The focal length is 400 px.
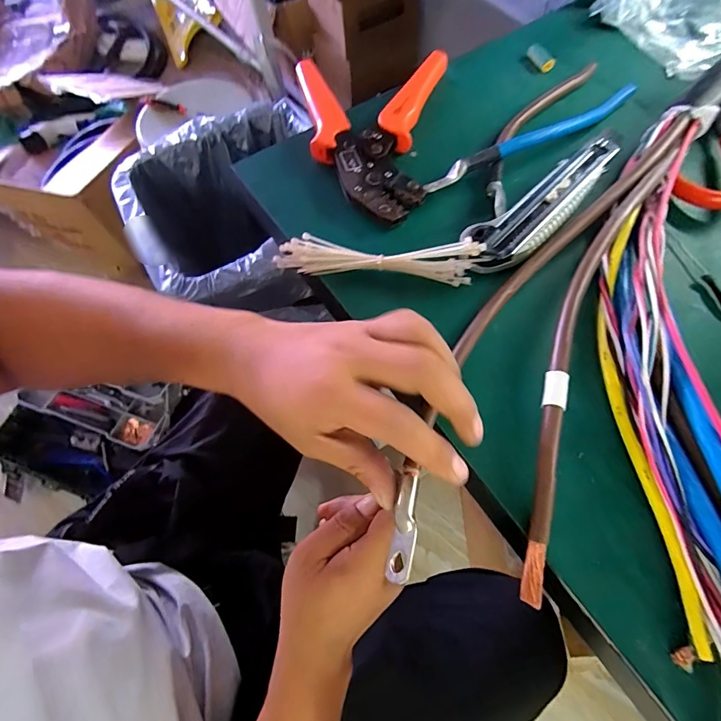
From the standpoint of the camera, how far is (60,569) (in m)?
0.292

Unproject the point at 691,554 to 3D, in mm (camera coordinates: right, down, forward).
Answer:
(160, 94, 194)

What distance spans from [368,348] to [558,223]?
176 mm

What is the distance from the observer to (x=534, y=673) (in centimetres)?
40.8

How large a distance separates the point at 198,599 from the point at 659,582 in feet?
1.133

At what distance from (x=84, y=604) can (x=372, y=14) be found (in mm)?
1460

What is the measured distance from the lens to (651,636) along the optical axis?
18.7 cm

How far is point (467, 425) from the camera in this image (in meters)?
0.194

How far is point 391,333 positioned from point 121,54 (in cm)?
233.0

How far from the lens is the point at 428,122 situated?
1.144ft

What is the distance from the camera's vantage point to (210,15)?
1.622m

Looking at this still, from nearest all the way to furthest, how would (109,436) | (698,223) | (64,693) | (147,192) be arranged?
(64,693) → (698,223) → (147,192) → (109,436)

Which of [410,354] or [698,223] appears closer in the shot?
[410,354]

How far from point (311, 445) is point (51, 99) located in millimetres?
2131

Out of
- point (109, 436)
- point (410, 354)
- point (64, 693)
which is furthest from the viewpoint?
point (109, 436)

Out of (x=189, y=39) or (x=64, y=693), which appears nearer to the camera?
(x=64, y=693)

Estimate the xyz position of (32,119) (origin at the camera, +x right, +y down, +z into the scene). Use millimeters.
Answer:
(-1226, -899, 1502)

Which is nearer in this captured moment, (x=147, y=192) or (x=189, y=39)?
(x=147, y=192)

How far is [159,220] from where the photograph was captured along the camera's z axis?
0.865 meters

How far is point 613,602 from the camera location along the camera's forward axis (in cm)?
19.3

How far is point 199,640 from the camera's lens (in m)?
0.333

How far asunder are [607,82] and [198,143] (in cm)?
71.5

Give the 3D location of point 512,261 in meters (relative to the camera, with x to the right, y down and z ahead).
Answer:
(0.100, -0.065, 0.263)
